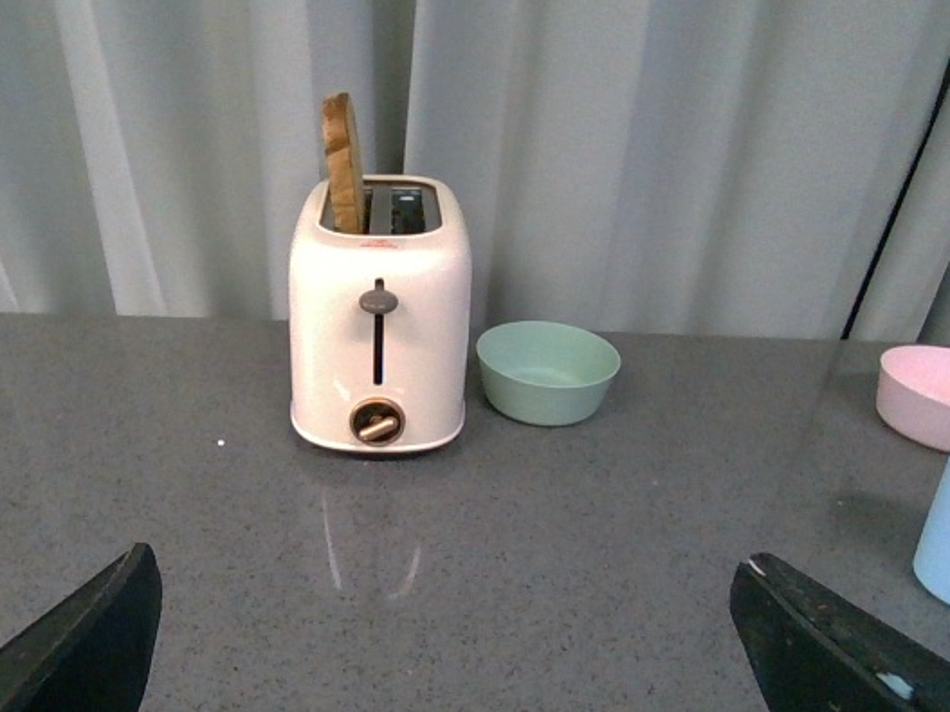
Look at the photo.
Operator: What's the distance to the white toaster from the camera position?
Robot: About 46.9 centimeters.
